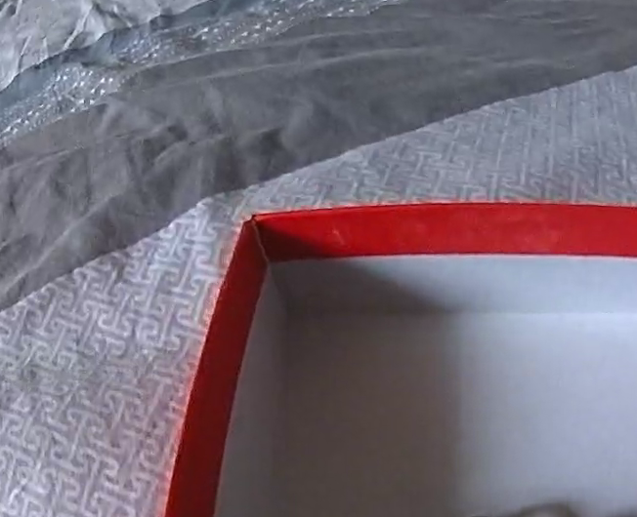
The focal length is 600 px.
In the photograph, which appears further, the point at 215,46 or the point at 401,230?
the point at 215,46

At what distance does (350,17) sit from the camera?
32.6 centimetres

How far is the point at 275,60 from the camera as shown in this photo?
28.5 centimetres

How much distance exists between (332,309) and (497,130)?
0.335 feet

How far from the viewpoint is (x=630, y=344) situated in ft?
0.448

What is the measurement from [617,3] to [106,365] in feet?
1.097

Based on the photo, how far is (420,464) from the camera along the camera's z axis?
0.126 m

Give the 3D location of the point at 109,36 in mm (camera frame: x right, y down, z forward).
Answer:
(-148, -155, 376)

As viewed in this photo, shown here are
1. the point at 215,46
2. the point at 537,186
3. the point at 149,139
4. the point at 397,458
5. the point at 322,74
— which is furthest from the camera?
the point at 215,46

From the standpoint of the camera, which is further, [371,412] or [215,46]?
[215,46]

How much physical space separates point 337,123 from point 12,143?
18.0cm

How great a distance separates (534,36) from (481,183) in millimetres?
140

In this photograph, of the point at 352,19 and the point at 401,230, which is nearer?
the point at 401,230

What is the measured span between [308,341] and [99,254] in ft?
0.283

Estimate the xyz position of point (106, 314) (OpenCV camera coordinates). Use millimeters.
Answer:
(-64, 14, 173)

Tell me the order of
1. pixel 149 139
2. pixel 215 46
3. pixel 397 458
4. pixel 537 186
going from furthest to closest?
1. pixel 215 46
2. pixel 149 139
3. pixel 537 186
4. pixel 397 458

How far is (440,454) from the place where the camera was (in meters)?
0.127

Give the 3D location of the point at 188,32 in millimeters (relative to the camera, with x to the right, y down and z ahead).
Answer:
(-86, -140, 347)

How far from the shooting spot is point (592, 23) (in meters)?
0.288

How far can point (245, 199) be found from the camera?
19.6cm

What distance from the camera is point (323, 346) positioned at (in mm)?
150

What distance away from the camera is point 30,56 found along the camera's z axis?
1.296ft

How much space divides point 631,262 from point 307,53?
0.202m
